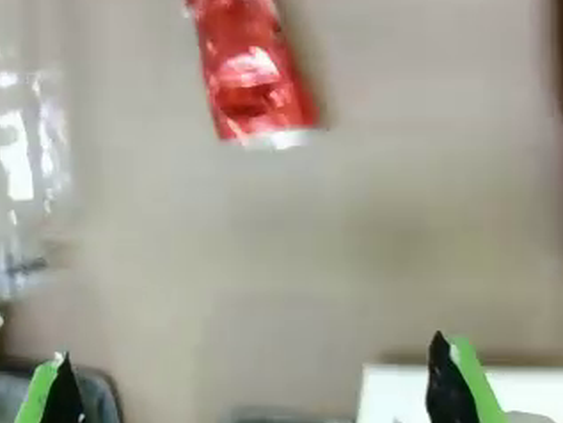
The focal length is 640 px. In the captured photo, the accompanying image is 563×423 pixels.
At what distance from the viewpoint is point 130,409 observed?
1.260 ft

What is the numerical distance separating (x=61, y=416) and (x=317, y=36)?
0.250 metres

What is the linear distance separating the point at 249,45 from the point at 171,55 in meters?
0.068

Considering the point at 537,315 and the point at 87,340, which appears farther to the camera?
the point at 87,340

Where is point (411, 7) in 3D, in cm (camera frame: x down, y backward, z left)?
(-10.3, -31.7, -6.7)

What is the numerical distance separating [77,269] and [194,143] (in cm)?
10.7

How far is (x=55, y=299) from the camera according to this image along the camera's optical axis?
380 mm

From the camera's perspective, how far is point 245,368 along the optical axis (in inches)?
14.39

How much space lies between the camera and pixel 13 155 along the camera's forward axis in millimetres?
369

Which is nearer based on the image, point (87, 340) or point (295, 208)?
point (295, 208)

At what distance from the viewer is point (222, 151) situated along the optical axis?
347 mm

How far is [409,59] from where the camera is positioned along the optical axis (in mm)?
321

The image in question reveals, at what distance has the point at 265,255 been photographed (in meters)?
0.352

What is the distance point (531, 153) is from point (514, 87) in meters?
0.035

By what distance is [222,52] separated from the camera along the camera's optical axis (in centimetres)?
29.5

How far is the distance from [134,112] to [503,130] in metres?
0.199

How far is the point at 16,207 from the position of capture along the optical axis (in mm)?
374

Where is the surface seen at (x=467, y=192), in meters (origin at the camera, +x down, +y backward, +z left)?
(-0.010, -0.328, -0.097)

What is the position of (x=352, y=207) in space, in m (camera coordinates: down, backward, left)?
(-0.002, -0.340, -0.037)

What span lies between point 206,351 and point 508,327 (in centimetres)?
17.1
